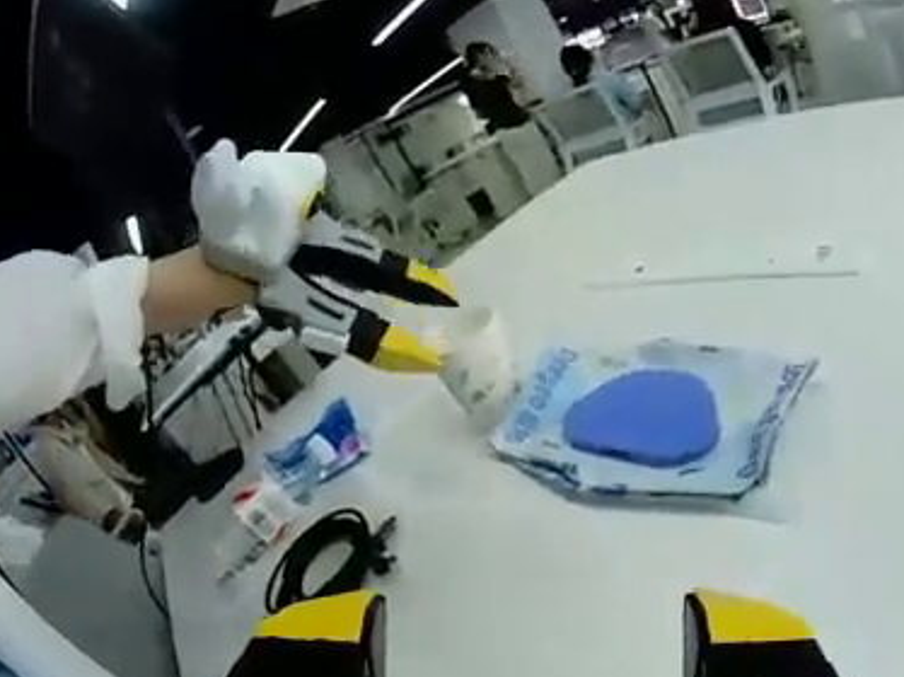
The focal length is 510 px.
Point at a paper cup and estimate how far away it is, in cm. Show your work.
Position in the image: (482, 383)
Endpoints: (440, 376), (513, 360)
Apparent size = √((513 − 440)² + (376 − 360)²) = 75 px
Real size ≈ 5.7 cm
Distance = focal length × real size ÷ apparent size = 510 × 5.7 ÷ 75 = 38.8 cm
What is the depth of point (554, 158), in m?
3.58
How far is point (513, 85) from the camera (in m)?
3.33
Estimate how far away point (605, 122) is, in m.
2.74
